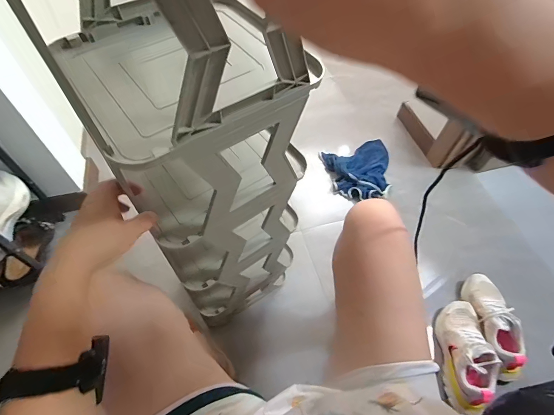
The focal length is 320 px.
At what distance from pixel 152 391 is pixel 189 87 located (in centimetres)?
40.4

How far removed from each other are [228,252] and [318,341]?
512 millimetres

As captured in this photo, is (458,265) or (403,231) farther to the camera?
(458,265)

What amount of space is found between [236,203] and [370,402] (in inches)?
10.57

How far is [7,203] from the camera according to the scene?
0.774 metres

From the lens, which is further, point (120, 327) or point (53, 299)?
point (120, 327)

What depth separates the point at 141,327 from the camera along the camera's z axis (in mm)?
432

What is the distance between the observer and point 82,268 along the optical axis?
0.342m

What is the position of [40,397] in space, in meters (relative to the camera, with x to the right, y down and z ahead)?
(-0.212, 0.171, 0.293)

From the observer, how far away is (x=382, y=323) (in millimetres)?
489

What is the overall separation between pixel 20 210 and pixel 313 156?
0.912 meters

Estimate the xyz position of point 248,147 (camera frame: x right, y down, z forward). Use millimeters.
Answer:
(-46, -100, 530)

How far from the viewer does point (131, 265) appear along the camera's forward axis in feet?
2.912

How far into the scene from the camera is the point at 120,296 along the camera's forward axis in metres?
0.418

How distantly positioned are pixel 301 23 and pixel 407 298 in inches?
18.41

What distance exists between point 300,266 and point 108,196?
657 mm

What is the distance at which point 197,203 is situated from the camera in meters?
0.476

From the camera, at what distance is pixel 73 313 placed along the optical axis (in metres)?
0.325

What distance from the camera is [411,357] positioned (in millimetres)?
469

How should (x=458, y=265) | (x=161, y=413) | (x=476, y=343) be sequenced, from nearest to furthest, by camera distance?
(x=161, y=413) → (x=476, y=343) → (x=458, y=265)

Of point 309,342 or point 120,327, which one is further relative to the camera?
point 309,342

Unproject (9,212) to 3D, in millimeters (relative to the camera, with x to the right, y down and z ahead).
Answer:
(-643, 11, 774)

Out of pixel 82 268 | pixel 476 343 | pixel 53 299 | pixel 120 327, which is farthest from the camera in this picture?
pixel 476 343
